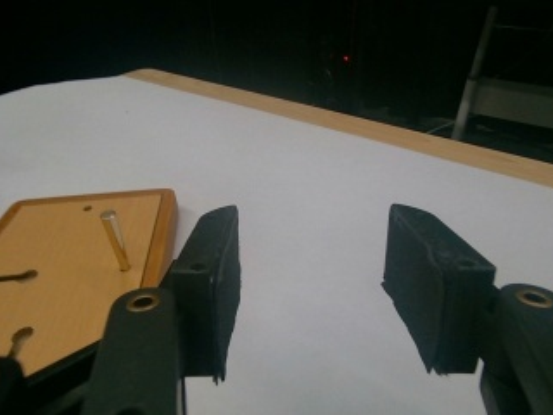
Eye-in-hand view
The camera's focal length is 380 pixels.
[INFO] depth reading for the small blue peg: No small blue peg in view
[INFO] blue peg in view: Nope
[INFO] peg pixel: (116, 237)
